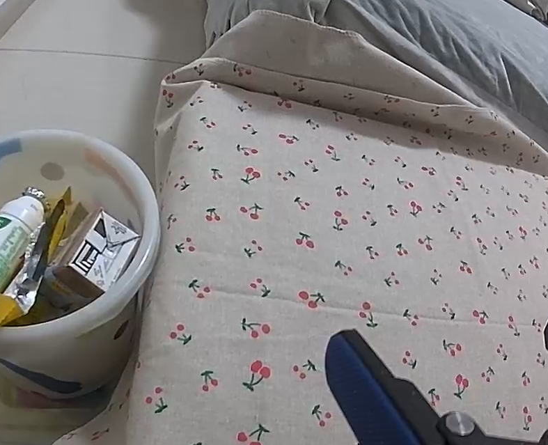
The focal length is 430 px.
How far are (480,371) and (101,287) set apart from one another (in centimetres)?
27.1

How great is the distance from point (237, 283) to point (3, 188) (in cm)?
22.4

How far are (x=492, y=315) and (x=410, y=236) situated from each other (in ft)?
0.321

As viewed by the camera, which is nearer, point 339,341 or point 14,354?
point 339,341

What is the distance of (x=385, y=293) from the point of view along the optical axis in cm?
29.4

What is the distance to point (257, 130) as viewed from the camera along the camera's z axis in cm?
36.5

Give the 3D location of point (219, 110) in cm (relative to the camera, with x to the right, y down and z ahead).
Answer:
(-4.5, -9.8, 36.4)

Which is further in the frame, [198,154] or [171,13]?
[171,13]

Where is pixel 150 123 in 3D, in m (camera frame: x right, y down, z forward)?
(-0.243, -0.200, 0.818)

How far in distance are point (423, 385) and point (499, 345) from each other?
9.3 centimetres

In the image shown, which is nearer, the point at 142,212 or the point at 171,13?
the point at 142,212

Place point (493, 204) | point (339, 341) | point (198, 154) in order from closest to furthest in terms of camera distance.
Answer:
1. point (339, 341)
2. point (198, 154)
3. point (493, 204)

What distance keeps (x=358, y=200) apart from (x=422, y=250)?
0.066 m

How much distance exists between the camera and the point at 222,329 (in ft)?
0.777

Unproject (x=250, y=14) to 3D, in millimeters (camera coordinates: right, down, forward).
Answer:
(-13, -195, 374)

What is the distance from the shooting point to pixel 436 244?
1.130ft

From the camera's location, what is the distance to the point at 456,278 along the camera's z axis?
1.071 feet

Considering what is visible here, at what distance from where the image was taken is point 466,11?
21.95 inches

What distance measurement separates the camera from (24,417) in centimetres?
31.9

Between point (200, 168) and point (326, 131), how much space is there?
0.143m

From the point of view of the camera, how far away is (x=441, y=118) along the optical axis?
42.6 cm

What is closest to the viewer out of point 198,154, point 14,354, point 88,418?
point 14,354

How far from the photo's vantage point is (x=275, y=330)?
0.812 ft
